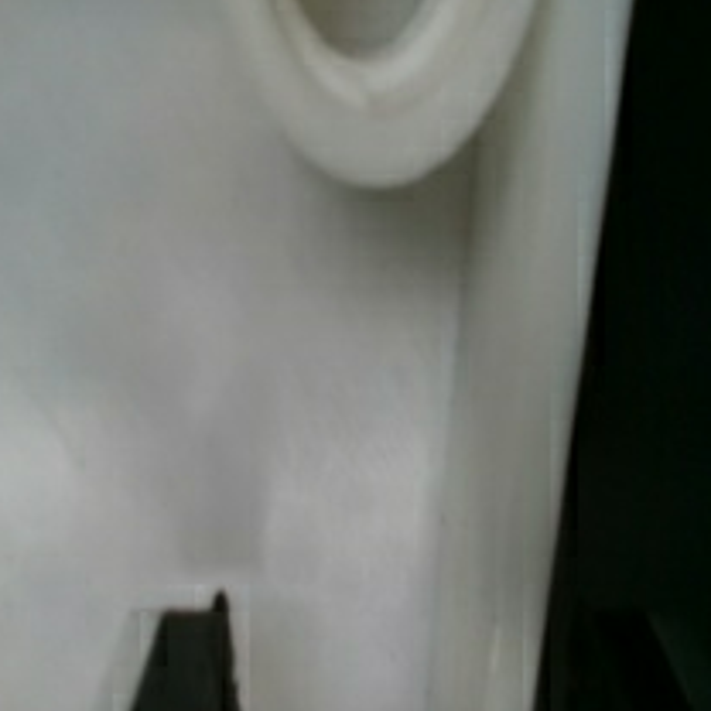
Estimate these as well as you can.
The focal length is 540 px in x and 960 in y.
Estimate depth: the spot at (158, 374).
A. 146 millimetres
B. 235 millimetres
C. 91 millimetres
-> C
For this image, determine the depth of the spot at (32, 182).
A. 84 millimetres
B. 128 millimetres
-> A
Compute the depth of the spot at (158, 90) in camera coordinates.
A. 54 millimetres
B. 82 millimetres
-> B
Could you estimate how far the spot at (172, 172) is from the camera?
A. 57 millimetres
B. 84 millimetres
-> B
